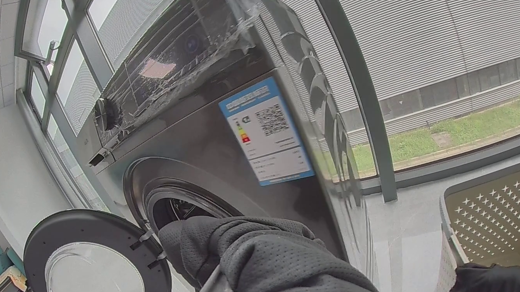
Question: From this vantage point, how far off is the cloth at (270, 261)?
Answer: 7.1 cm

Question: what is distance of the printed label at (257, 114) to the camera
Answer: 19.7 cm

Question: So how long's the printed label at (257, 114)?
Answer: 10.6 cm

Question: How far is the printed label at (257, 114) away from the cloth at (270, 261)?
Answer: 15.0 cm

